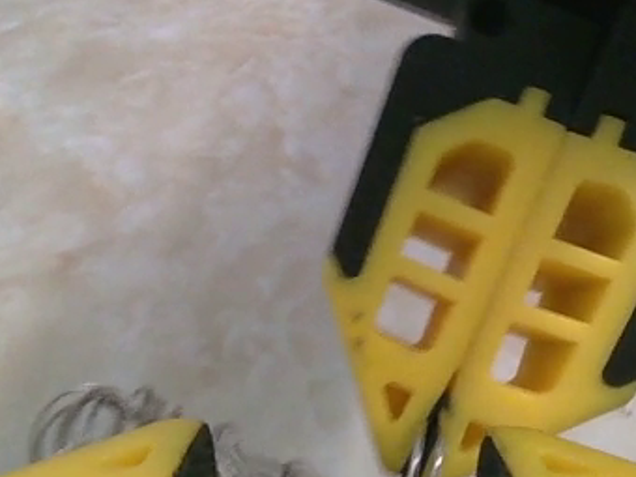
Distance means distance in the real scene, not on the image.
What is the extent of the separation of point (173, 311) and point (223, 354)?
31mm

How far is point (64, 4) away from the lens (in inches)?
19.42

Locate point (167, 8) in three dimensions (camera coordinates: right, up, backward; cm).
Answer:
(-9.9, 15.1, -47.8)

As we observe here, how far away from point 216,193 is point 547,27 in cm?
25.0

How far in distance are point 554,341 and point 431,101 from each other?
1.63 inches

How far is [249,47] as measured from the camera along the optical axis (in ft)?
1.419

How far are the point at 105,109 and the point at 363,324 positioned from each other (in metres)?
0.320

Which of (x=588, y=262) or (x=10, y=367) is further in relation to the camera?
(x=10, y=367)

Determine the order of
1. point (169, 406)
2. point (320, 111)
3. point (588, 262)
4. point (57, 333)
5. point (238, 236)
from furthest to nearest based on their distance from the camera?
point (320, 111), point (238, 236), point (57, 333), point (169, 406), point (588, 262)

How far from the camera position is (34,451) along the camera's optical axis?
251 millimetres

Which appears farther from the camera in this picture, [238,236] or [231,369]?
[238,236]

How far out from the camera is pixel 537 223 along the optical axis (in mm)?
105

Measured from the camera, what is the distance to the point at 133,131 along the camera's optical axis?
0.379m

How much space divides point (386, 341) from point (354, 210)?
0.021 meters

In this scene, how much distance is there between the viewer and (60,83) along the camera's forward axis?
42.1cm

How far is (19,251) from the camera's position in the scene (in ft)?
1.056

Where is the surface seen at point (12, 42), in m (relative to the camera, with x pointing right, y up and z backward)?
(-0.192, 0.124, -0.460)

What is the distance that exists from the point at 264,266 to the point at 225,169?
6.9 centimetres

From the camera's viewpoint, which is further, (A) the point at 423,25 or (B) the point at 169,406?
(A) the point at 423,25

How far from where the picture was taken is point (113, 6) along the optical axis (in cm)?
48.6

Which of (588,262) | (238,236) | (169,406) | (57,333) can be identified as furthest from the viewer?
(238,236)

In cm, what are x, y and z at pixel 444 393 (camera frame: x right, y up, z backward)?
(2.0, -2.4, -11.6)

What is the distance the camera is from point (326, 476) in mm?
237
